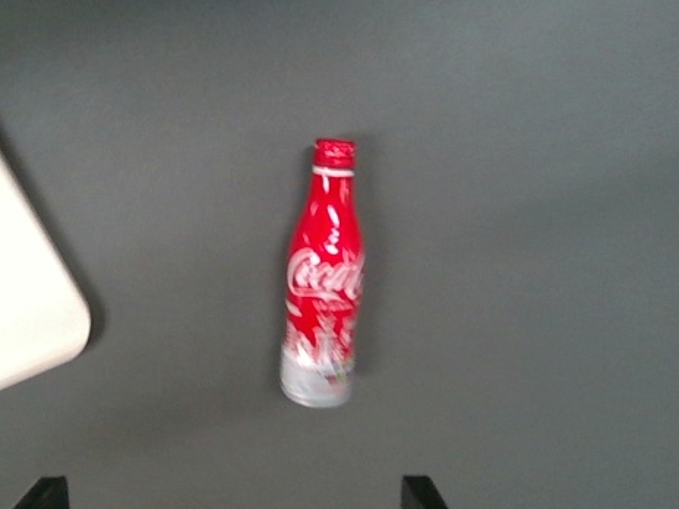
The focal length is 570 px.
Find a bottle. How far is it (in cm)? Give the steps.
Location: (327, 252)
Edge pixels: (312, 406), (336, 139)
Apparent span = sqrt((336 - 312)^2 + (406 - 139)^2) = 268 px
Actual span ≈ 18.8 cm
Distance = focal length * actual span / apparent span = 570 * 18.8 / 268 = 40.0 cm
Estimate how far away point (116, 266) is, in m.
0.425
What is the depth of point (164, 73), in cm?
38.1
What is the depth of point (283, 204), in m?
0.406
